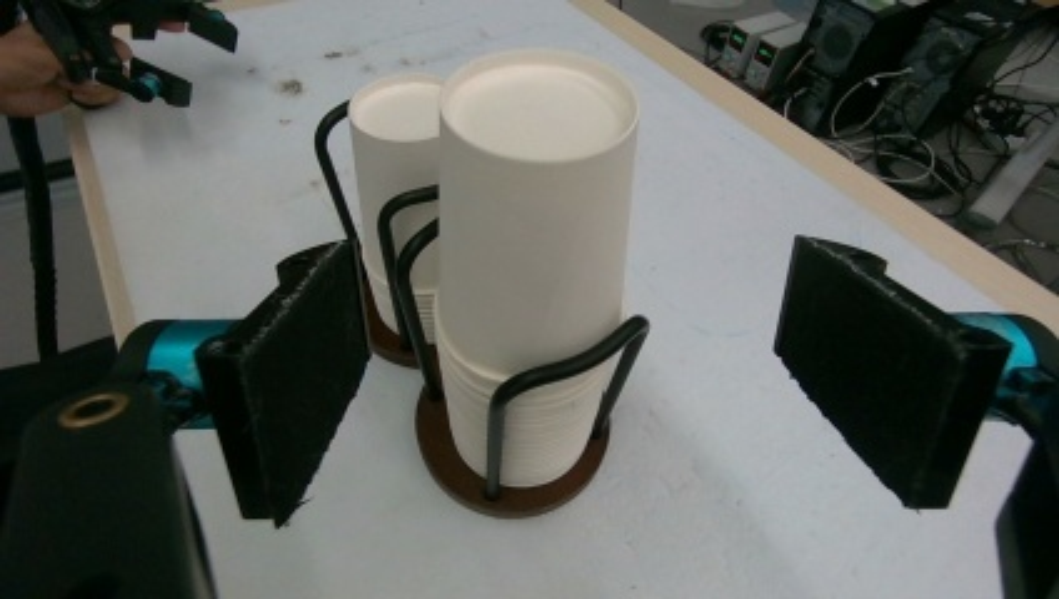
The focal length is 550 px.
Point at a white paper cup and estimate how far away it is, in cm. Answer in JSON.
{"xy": [538, 106], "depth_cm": 14.8}
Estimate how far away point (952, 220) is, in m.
1.356
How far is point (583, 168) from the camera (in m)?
0.133
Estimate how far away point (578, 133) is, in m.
0.140
